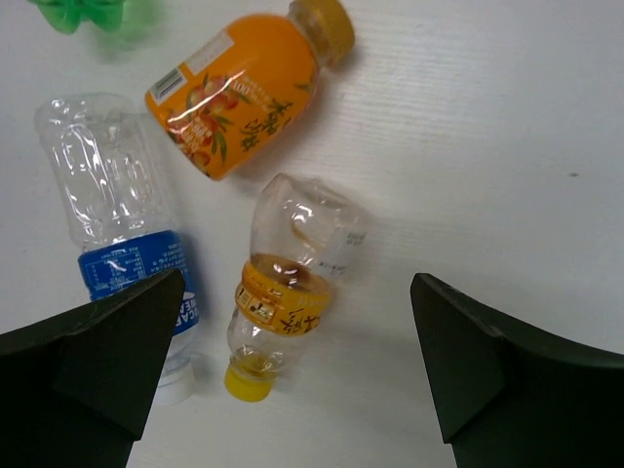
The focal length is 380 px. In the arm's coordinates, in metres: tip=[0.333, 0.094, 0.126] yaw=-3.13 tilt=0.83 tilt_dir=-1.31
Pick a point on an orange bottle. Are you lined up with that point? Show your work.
Orange bottle: at (248, 83)
Spot straight below the gripper: (331, 259)
Gap right in the picture: about -0.041 m
Gap up in the picture: about 0.091 m
Picture right, in the arm's axes = (cos(yaw), sin(yaw)) = (cos(-3.13), sin(-3.13)) = (-1.000, -0.012)
Picture up, in the arm's axes = (-sin(yaw), cos(yaw)) = (0.012, -1.000)
Move = gap right * picture right + gap up * picture up = -0.041 * (-1.000, -0.012) + 0.091 * (0.012, -1.000) = (0.042, -0.091) m
New position = tip + move = (0.333, 0.094) + (0.042, -0.091) = (0.375, 0.003) m
Distance to move = sqrt(0.042^2 + (-0.091)^2) = 0.100 m
Lined up (within 0.02 m)? 0.100 >= 0.02, so no
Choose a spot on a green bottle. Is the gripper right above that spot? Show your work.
Green bottle: at (109, 19)
Spot straight below the gripper: (331, 259)
Gap right in the picture: about -0.152 m
Gap up in the picture: about 0.151 m
Picture right, in the arm's axes = (cos(yaw), sin(yaw)) = (cos(-3.13), sin(-3.13)) = (-1.000, -0.012)
Picture up, in the arm's axes = (-sin(yaw), cos(yaw)) = (0.012, -1.000)
Move = gap right * picture right + gap up * picture up = -0.152 * (-1.000, -0.012) + 0.151 * (0.012, -1.000) = (0.154, -0.149) m
New position = tip + move = (0.333, 0.094) + (0.154, -0.149) = (0.487, -0.055) m
Distance to move = sqrt(0.154^2 + (-0.149)^2) = 0.214 m
Lined up (within 0.02 m)? 0.214 >= 0.02, so no
